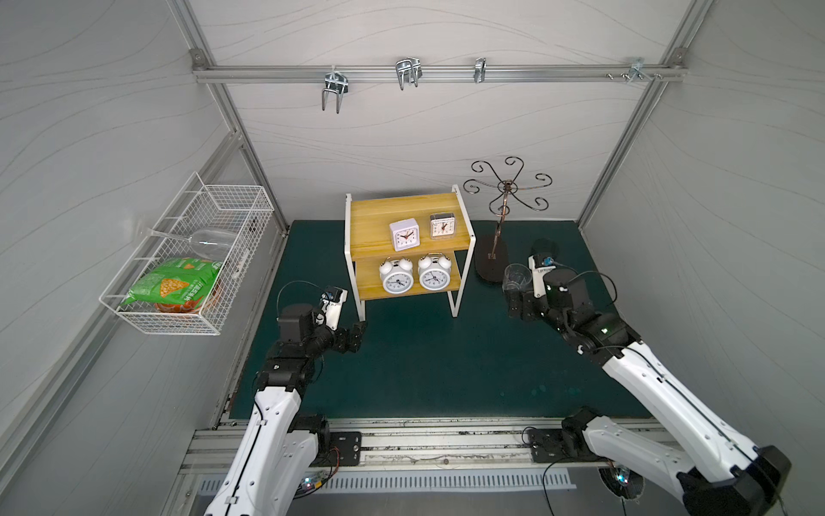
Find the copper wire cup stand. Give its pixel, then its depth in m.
(491, 250), 1.092 m
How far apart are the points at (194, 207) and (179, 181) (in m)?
0.068
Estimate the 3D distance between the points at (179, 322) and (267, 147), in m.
0.637
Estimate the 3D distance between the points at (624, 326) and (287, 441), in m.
0.647
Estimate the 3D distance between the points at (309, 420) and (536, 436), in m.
0.535
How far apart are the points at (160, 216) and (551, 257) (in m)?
0.801
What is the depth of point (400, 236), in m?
0.696
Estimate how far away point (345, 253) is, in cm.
68.6
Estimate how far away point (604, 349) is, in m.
0.497
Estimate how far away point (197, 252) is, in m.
0.654
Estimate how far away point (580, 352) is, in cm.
53.1
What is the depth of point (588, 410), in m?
0.684
